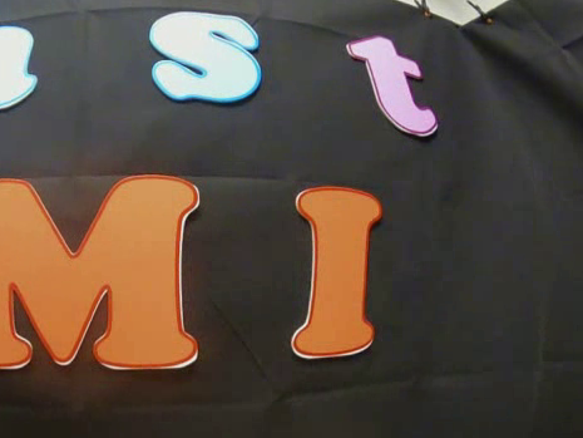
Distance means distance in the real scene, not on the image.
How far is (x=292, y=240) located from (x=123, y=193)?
0.264 meters

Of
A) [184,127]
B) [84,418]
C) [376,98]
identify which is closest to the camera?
[84,418]

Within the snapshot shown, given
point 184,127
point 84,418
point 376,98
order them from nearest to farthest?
point 84,418 < point 184,127 < point 376,98

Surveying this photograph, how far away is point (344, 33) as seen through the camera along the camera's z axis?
83.2 centimetres

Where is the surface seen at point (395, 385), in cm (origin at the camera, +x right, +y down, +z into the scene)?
(21.2, 31.6, 66.1)

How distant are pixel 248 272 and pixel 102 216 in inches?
9.11

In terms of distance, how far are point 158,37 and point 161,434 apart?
30.56 inches

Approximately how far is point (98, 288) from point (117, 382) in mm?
161

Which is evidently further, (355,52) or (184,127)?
(355,52)

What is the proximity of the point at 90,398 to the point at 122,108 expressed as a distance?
20.23 inches

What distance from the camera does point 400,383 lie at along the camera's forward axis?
666 mm

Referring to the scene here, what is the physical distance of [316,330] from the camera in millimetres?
609

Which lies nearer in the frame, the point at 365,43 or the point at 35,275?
the point at 35,275

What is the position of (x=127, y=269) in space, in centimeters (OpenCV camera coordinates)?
(-22.3, 7.6, 51.1)

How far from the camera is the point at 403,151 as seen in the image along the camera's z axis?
0.768m

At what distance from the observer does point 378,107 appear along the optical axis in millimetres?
780

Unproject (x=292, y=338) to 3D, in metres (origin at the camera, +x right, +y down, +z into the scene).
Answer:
(0.008, 0.202, 0.593)

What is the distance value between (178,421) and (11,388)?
0.265 meters

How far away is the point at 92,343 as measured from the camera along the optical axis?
1.571 ft

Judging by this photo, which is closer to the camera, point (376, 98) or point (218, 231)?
point (218, 231)

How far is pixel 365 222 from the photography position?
0.682m

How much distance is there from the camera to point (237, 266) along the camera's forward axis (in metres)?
0.580

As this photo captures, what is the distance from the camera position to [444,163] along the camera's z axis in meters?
0.810
